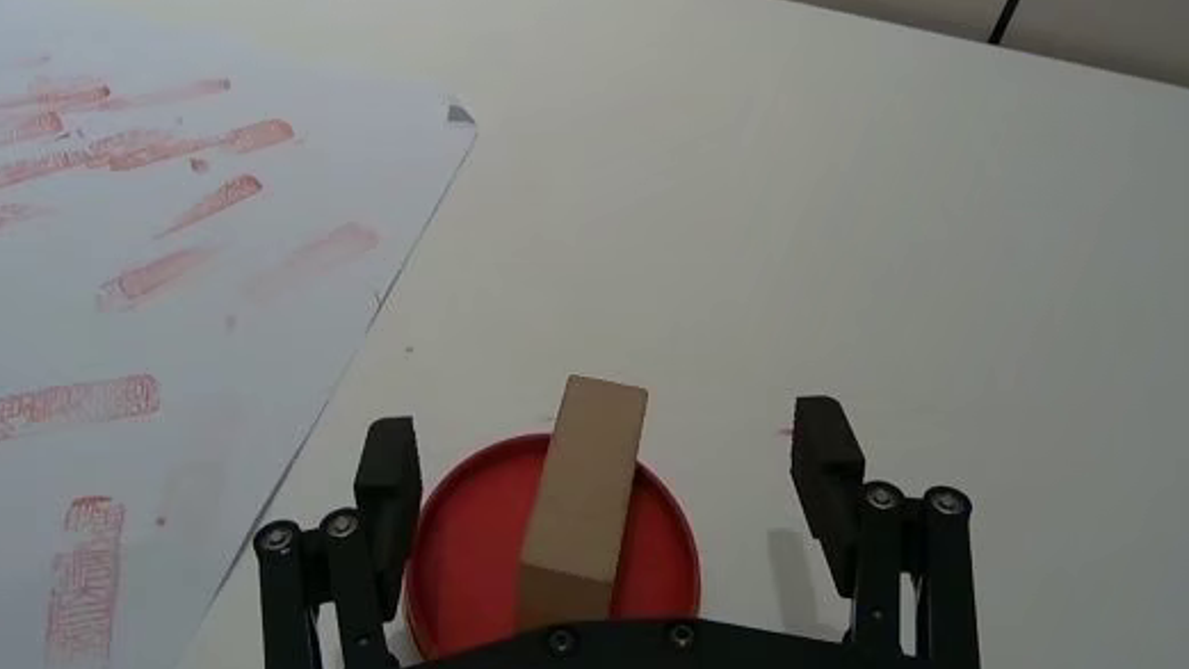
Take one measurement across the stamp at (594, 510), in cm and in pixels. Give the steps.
True size ~ 1.9 cm
Endpoints: (535, 499), (627, 516)
Apparent size = sqrt((627 - 535)**2 + (516 - 499)**2) = 94 px
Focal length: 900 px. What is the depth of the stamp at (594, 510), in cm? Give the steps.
Distance from the camera = focal length * true size / apparent size = 900 * 1.9 / 94 = 18.2 cm
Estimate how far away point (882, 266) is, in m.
0.304
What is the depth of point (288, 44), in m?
0.342
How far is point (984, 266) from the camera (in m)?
0.308
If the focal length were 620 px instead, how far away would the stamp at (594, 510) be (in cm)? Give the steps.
Distance from the camera = focal length * true size / apparent size = 620 * 1.9 / 94 = 12.5 cm
